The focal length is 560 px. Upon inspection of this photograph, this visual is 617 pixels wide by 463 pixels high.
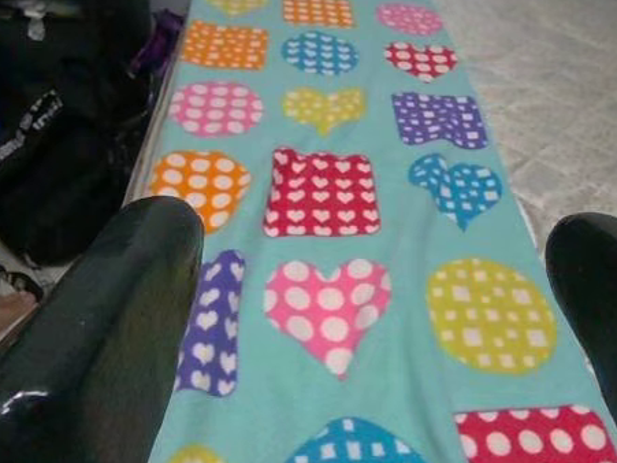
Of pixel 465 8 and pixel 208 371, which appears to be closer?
pixel 208 371

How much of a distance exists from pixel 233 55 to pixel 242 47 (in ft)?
0.105

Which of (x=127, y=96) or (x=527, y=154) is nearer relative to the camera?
(x=527, y=154)

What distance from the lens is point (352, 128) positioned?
2.500 feet

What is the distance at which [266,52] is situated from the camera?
2.905 ft

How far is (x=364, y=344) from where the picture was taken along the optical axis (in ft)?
1.692

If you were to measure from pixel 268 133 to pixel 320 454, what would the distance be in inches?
16.75

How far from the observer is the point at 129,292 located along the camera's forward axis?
7.1 centimetres

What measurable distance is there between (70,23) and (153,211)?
3.296 ft

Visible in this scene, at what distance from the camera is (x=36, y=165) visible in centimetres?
104.6

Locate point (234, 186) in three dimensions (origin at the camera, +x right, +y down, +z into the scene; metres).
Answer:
(-0.086, -0.053, 0.652)

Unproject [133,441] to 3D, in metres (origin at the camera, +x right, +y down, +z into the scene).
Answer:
(-0.023, 0.027, 0.076)

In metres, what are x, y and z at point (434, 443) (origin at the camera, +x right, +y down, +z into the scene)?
(0.103, 0.171, 0.458)

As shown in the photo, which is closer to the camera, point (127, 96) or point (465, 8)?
point (127, 96)

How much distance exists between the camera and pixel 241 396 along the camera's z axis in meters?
0.471

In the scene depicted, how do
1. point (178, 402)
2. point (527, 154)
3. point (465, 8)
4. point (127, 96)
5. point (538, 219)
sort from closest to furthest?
point (178, 402)
point (538, 219)
point (527, 154)
point (127, 96)
point (465, 8)

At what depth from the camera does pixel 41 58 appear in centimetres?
99.5

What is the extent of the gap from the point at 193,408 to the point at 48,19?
0.783 metres

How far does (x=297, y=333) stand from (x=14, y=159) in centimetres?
77.7

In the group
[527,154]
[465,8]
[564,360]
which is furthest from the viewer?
[465,8]

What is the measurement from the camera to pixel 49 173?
3.383 ft

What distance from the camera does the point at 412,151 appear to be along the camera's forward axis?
2.417 ft

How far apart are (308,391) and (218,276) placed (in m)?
0.143
